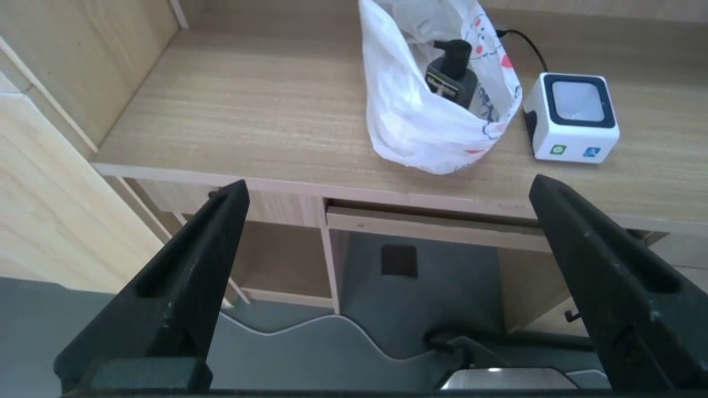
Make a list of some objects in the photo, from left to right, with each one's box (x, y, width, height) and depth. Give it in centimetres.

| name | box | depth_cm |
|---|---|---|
| white plastic bag | [358, 0, 164, 175] | 43.7 |
| black plastic bottle | [426, 40, 52, 68] | 45.7 |
| white cube device | [523, 73, 97, 91] | 47.7 |

